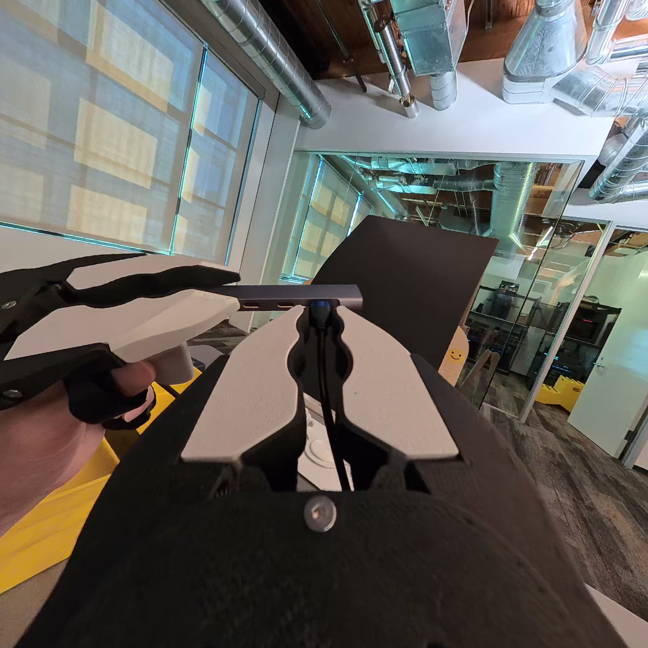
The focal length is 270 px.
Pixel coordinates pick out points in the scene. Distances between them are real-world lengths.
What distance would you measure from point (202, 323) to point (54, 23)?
3204 mm

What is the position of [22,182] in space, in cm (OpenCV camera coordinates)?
(-216.6, -101.8, 195.5)

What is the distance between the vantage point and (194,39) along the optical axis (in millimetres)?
2518

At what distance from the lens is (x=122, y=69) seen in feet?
7.194

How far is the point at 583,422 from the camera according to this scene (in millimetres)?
3545

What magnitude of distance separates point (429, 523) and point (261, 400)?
49mm

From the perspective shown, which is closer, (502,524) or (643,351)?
(502,524)

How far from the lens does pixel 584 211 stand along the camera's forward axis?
297.1 cm

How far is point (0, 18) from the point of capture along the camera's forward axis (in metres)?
1.677

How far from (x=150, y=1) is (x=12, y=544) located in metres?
3.591

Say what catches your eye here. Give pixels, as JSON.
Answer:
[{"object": "thin black usb-c cable", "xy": [324, 385]}, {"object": "slim dark-grey metal hub", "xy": [297, 299]}]

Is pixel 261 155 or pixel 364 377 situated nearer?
pixel 364 377

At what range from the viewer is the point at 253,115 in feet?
10.631

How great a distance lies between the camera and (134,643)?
37 millimetres

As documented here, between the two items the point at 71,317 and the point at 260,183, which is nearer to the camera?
the point at 71,317

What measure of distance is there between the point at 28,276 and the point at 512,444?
339.4cm

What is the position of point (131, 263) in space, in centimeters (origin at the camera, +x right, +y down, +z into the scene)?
(-11.1, -3.5, 15.7)

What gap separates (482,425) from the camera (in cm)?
7.1
